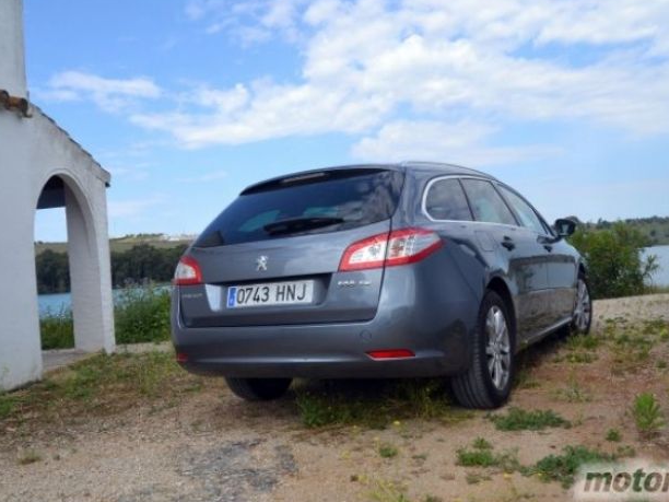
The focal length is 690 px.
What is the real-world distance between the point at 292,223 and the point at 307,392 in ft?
5.49

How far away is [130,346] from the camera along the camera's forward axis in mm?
10798

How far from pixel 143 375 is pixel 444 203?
3.90 meters

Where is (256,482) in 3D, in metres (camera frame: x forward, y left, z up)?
(3.35, 0.38, -1.12)

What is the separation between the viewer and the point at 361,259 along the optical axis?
150 inches

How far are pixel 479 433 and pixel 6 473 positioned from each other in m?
2.68

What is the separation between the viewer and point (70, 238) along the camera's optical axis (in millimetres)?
9425

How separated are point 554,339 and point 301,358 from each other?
160 inches

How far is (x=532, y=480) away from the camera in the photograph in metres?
3.11

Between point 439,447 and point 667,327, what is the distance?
491 cm

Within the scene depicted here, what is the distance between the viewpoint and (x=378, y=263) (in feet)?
12.4

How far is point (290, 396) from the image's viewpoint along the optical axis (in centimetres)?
531

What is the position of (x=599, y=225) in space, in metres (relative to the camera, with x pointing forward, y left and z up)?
(18.76, -7.23, 0.69)

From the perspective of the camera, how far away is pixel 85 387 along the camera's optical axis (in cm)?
661

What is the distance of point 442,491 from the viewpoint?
10.1ft

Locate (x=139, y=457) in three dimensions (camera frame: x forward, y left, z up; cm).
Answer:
(397, 112, -119)

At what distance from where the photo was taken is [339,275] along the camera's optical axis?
383 centimetres

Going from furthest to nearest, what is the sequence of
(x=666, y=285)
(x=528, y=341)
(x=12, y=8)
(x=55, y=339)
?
(x=666, y=285), (x=55, y=339), (x=12, y=8), (x=528, y=341)

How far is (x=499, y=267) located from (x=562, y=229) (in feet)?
8.83

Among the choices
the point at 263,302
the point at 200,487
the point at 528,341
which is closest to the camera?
the point at 200,487

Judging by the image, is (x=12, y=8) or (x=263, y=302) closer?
(x=263, y=302)

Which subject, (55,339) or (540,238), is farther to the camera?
(55,339)

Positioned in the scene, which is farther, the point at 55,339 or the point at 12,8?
the point at 55,339
